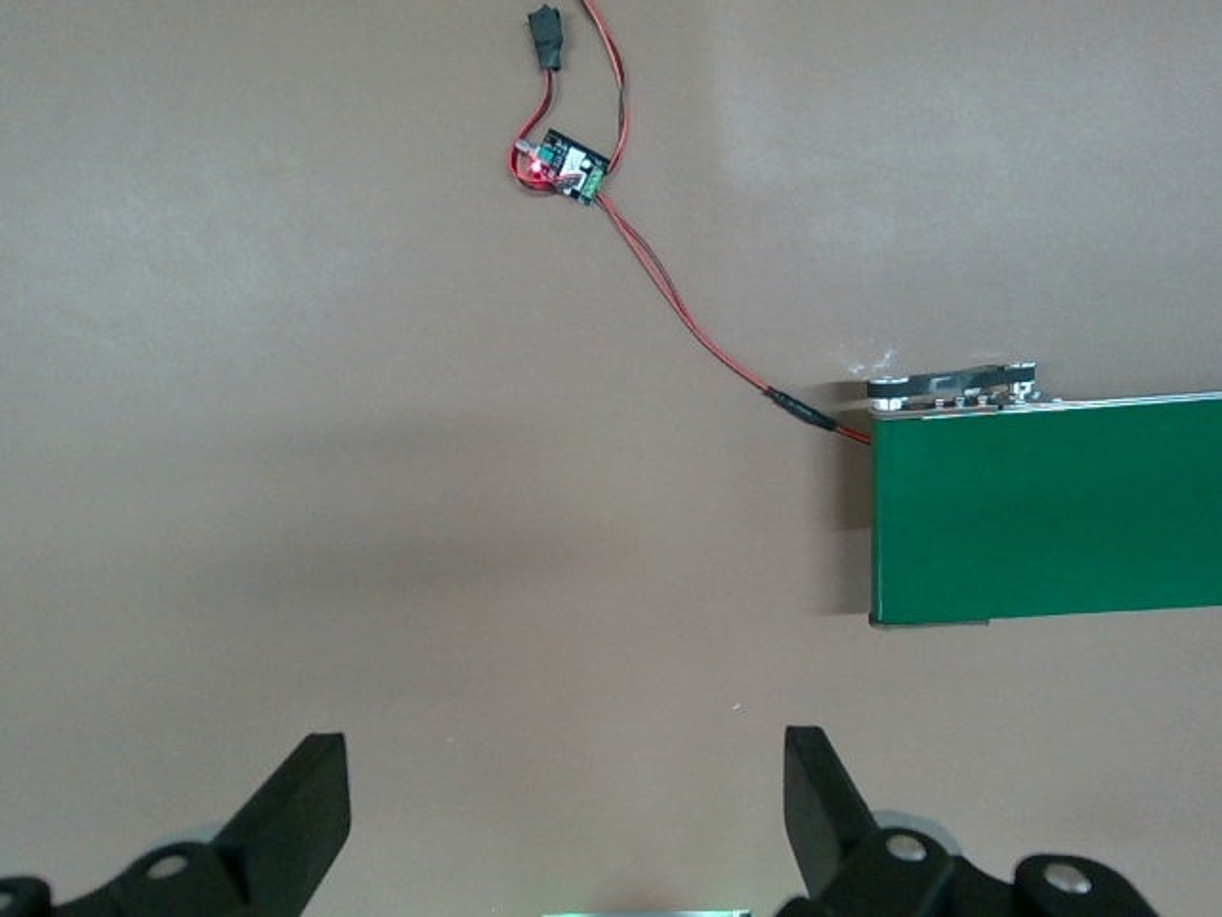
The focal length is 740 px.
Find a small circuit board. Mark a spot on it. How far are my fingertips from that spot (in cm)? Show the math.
Where the fingertips would meet: at (570, 746), depth ~ 16.4 cm
Small circuit board: at (569, 163), depth ~ 51.9 cm
Forward = object depth - fingertip depth = 51.9 - 16.4 = 35.5 cm
Right of the fingertips ~ -2.3 cm
Down from the fingertips ~ -27.6 cm
Total distance = sqrt(forward**2 + right**2 + down**2) = sqrt(35.5**2 + (-2.3)**2 + (-27.6)**2) = 45.0 cm
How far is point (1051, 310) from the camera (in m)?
0.537
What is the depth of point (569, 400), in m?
0.569
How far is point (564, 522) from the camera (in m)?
0.592
